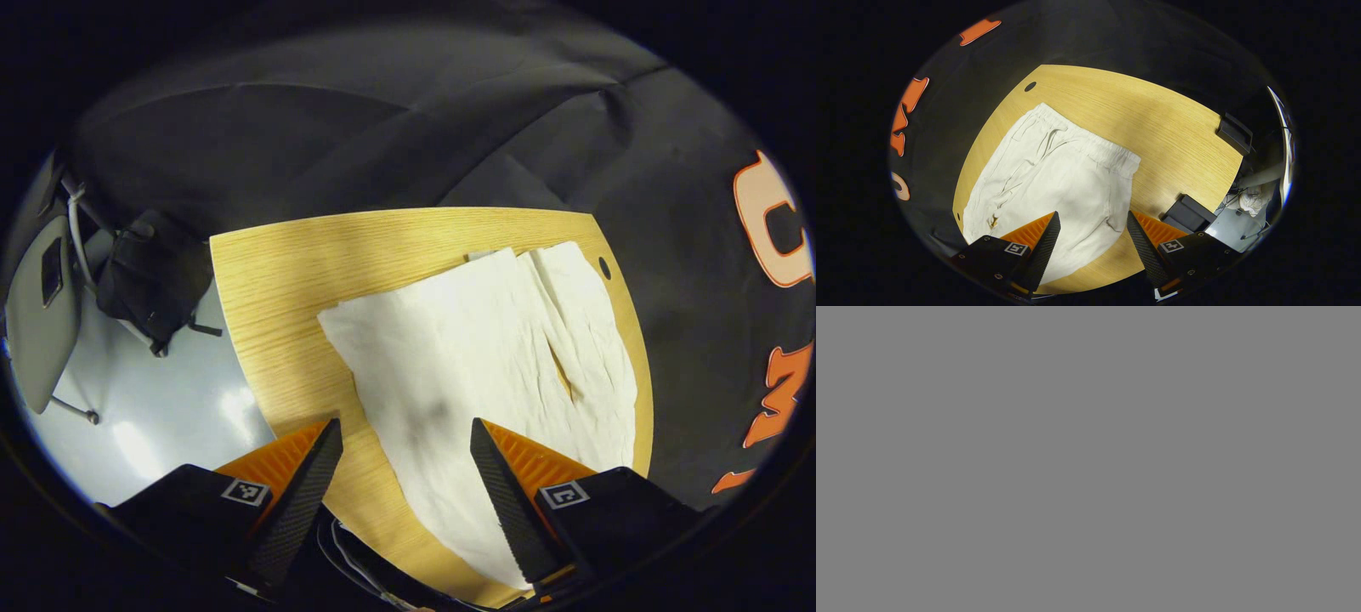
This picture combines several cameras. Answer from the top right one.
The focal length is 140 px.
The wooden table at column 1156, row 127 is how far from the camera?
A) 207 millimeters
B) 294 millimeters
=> A
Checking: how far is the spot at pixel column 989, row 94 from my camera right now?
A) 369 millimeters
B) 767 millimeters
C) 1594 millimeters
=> A
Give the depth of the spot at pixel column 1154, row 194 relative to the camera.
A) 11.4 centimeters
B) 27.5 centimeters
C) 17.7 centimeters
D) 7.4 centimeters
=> C
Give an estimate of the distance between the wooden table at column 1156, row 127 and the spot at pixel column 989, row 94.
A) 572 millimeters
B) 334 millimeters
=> A
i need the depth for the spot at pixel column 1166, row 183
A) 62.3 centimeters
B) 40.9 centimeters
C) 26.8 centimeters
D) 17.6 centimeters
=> D
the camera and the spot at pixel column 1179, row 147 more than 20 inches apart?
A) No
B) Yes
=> A
